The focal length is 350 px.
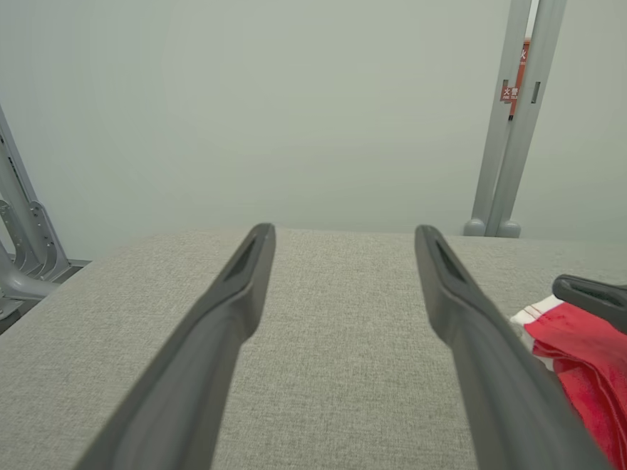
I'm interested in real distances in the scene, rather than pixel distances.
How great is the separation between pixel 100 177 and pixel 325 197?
0.488 meters

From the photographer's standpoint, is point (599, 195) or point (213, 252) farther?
point (599, 195)

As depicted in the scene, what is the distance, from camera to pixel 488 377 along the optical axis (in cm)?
6.4

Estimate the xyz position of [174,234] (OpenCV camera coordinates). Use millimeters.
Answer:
(-168, -1, 434)

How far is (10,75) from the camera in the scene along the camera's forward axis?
2.214 ft

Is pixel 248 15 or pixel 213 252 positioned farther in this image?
pixel 248 15

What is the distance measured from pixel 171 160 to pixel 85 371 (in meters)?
0.536

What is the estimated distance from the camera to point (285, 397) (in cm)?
22.3

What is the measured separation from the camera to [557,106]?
0.539 metres

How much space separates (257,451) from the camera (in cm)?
19.7

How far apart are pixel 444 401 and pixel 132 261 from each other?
32.8cm

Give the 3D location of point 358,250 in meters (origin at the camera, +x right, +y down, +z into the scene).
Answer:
(0.048, 0.016, 0.367)

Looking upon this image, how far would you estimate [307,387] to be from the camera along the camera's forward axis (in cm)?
22.7

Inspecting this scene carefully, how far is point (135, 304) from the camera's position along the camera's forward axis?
12.37 inches

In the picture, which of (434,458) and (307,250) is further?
(307,250)

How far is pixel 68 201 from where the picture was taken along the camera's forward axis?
81.3cm

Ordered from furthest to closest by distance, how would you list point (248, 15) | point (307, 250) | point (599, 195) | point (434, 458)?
point (599, 195), point (248, 15), point (307, 250), point (434, 458)

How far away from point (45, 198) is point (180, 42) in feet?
1.687

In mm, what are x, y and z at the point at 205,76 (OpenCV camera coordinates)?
(-191, -282, 615)

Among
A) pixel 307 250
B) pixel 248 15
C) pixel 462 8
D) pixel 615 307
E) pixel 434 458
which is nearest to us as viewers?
pixel 615 307

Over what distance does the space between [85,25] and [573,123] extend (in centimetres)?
85.9

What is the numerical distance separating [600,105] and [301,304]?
597 millimetres

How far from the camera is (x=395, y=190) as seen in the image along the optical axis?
66.4cm
